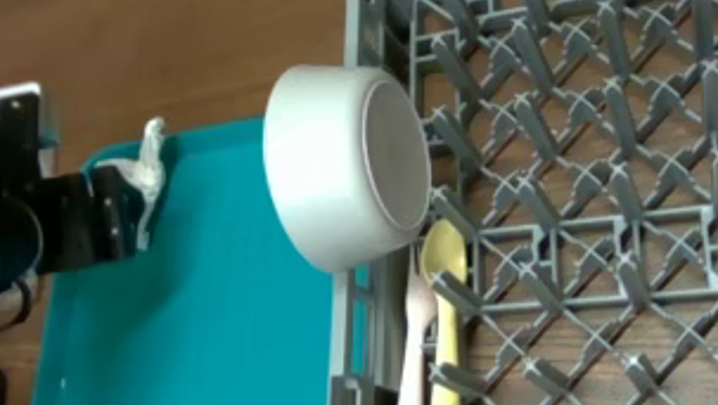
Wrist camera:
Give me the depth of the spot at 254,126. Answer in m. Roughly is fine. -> 0.64
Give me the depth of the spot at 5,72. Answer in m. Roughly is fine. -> 0.83
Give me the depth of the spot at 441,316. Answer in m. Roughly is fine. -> 0.48
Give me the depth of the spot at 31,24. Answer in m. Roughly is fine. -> 0.85
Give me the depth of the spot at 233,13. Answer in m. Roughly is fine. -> 0.72
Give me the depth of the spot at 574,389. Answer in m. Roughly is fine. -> 0.46
